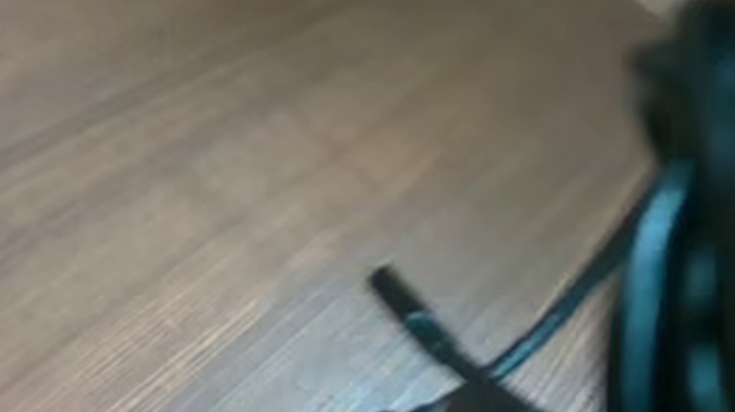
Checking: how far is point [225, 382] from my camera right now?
It's 473 millimeters away.

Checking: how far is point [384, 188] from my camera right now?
It's 609 millimeters away.

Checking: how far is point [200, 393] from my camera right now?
It's 463 millimeters away.

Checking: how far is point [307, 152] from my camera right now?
It's 604 millimeters away.

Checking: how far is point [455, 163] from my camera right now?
It's 653 millimeters away.

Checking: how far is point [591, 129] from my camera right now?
It's 751 millimeters away.

